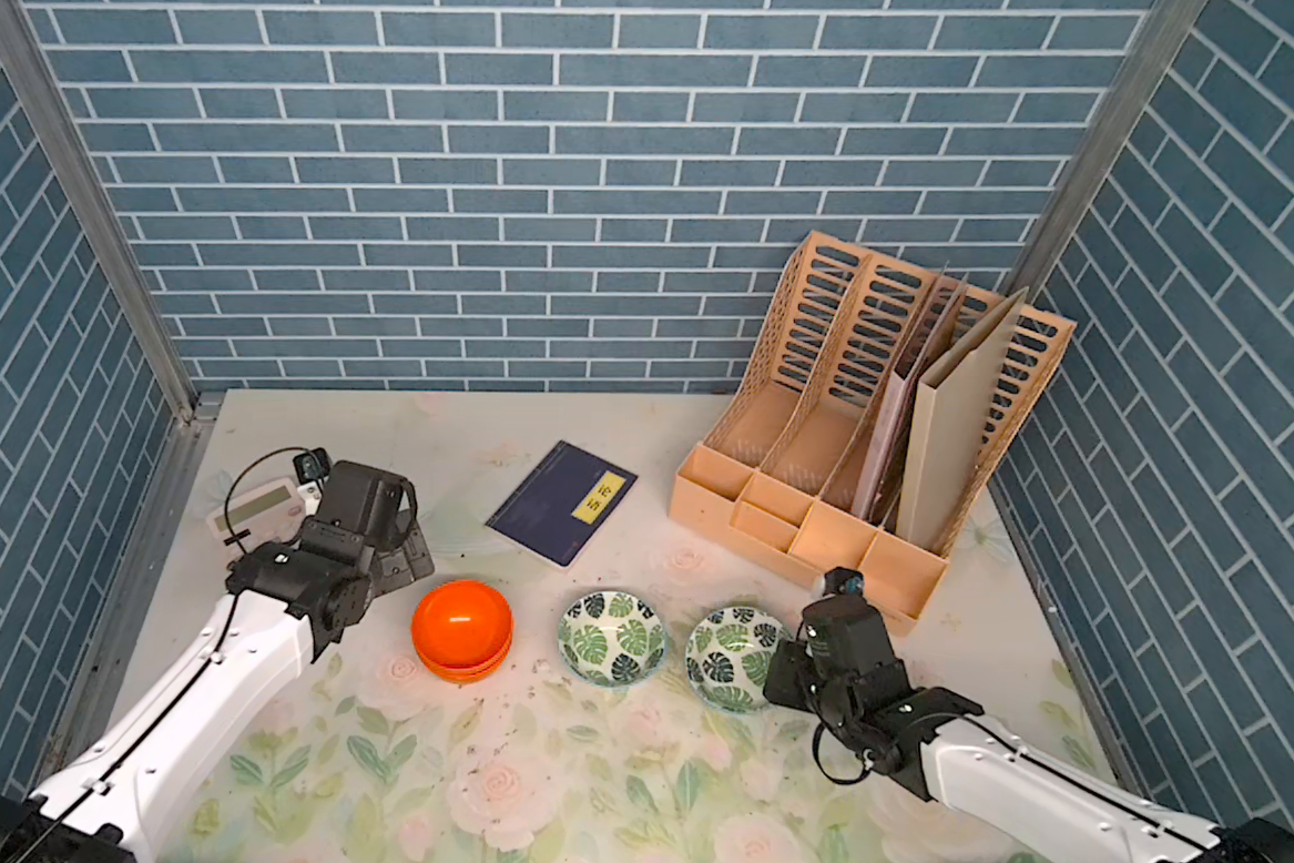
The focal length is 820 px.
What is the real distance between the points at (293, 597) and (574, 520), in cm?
56.7
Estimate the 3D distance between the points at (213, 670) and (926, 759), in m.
0.506
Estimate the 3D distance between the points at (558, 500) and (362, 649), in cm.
32.3
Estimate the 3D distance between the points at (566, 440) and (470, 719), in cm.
43.0
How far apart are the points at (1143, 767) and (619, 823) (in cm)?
60.0
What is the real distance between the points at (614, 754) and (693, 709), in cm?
10.4
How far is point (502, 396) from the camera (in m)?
1.243
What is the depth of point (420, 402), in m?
1.232
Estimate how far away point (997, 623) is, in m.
0.999
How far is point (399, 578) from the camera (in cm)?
76.1
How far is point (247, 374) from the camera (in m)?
1.248
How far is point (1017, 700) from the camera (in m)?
0.934
